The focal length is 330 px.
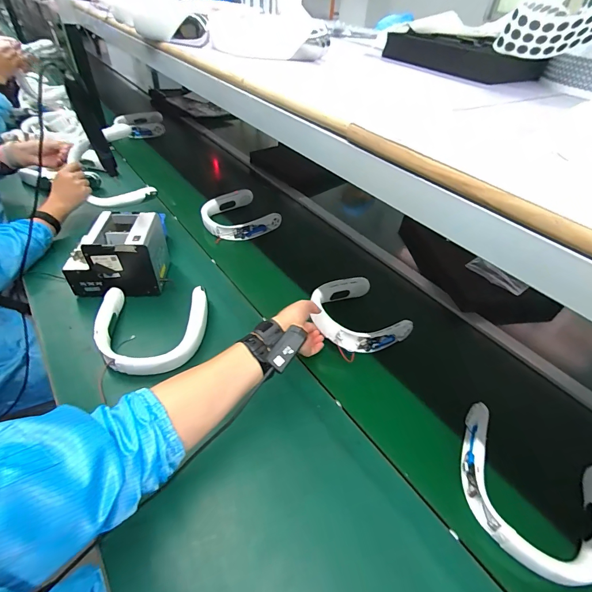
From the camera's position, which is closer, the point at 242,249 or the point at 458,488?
the point at 458,488

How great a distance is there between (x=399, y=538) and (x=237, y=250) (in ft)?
2.629

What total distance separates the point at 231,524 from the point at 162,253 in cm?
56.7

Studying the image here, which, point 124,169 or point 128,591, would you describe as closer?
point 128,591

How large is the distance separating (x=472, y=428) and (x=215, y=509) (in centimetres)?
44.0

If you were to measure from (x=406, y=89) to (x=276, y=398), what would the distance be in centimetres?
84.9

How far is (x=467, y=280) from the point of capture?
39.04 inches

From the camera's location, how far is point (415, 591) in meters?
0.445

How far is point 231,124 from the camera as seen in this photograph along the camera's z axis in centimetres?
189.8

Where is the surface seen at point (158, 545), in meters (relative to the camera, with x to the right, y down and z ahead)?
(-0.182, 0.329, 0.457)

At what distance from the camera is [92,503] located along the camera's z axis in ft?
1.074

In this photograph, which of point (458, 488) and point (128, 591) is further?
point (458, 488)

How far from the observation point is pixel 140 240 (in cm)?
68.7

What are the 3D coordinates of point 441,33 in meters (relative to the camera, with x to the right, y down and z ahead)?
(0.342, -0.618, 0.740)

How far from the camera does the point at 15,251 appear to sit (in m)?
0.755

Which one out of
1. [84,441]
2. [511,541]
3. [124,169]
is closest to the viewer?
[84,441]

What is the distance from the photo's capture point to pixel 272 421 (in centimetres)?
60.0

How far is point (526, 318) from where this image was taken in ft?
2.931

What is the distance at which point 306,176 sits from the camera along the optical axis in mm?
1357

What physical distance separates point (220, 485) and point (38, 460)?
279mm

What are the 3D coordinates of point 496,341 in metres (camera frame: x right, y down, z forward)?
(0.490, 0.108, 0.795)

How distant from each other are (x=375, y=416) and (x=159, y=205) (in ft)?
2.807

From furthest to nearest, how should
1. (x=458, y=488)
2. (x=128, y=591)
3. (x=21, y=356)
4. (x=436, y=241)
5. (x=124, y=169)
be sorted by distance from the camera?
1. (x=124, y=169)
2. (x=436, y=241)
3. (x=21, y=356)
4. (x=458, y=488)
5. (x=128, y=591)
